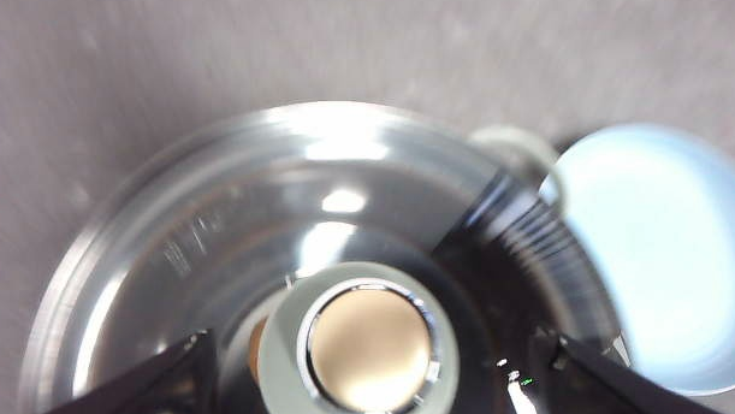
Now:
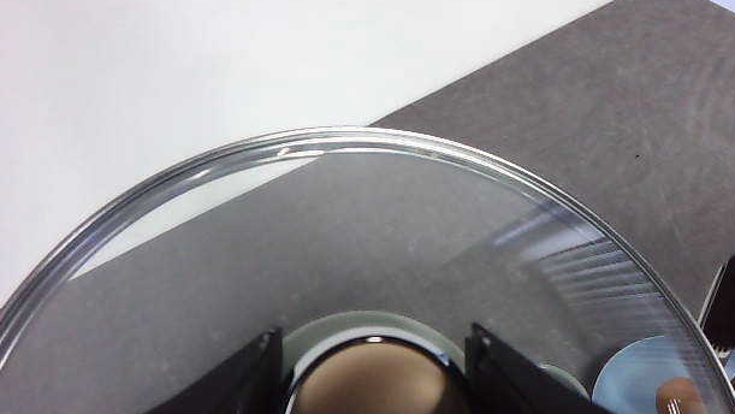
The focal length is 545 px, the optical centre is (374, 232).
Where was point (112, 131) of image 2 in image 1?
out of view
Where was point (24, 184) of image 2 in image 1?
out of view
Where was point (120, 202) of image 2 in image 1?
moved
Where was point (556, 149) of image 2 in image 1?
out of view
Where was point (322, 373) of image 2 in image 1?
moved
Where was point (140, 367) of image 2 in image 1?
out of view
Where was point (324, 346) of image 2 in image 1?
moved
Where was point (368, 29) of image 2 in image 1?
out of view
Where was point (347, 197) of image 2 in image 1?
out of view
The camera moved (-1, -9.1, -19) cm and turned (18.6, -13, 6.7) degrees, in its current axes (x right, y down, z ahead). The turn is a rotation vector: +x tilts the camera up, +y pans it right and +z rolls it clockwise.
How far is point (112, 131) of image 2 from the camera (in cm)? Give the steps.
Match in image 1: out of view, so can't triangulate
Estimated depth ~ 63.3 cm
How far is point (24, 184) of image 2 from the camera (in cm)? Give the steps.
Match in image 1: out of view, so can't triangulate
Estimated depth ~ 62.1 cm
